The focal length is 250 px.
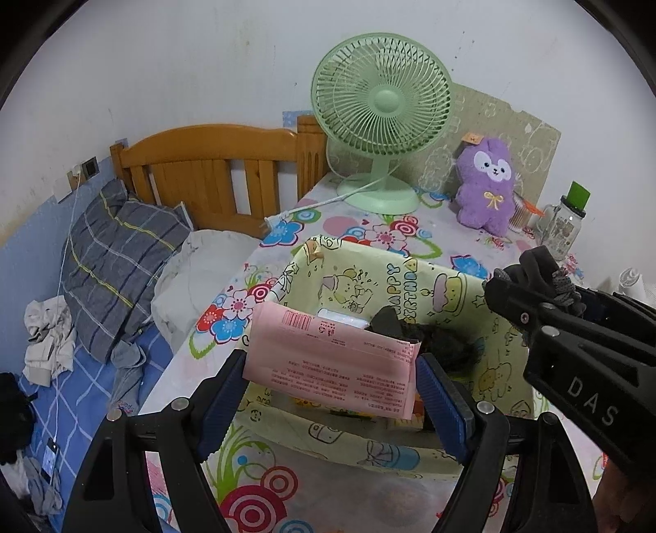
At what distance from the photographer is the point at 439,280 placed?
0.20 metres

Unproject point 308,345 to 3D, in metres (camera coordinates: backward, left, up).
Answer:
(-0.112, 0.010, -0.026)

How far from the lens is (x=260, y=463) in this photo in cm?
16.8

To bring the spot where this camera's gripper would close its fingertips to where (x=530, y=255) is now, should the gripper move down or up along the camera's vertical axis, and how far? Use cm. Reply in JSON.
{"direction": "up", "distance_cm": 5.2}

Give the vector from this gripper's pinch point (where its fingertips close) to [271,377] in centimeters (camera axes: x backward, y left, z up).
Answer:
(2.6, 2.6, -0.5)

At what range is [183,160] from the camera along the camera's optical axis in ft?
2.14

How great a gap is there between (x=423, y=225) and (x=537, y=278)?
1.220 ft

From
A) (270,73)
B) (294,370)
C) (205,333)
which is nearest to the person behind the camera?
(294,370)

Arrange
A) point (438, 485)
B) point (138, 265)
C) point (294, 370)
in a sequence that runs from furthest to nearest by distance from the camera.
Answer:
point (138, 265), point (438, 485), point (294, 370)

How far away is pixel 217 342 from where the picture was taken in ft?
0.82

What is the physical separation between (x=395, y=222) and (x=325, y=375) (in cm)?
38.8

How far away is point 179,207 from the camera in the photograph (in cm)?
75.5

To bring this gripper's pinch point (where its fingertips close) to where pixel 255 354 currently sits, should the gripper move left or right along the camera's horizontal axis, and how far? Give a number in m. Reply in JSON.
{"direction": "left", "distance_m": 0.034}

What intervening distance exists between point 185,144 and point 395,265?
30.74 inches

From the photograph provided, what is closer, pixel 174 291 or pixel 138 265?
pixel 174 291

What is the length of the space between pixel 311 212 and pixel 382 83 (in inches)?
10.16

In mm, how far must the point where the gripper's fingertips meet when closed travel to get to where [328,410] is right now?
100

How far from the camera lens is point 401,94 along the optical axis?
266 millimetres

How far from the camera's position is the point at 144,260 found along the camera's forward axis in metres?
0.60

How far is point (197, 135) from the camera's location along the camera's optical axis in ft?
1.91

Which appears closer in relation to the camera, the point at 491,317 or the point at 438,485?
the point at 438,485

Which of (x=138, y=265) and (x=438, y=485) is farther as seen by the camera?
(x=138, y=265)

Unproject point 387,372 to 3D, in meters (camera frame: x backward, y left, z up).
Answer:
(-0.112, -0.026, -0.040)

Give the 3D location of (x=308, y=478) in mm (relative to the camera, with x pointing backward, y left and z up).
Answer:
(-163, 18, -157)

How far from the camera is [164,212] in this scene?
705 mm

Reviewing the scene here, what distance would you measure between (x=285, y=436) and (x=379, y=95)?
386 millimetres

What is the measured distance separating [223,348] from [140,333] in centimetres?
54.3
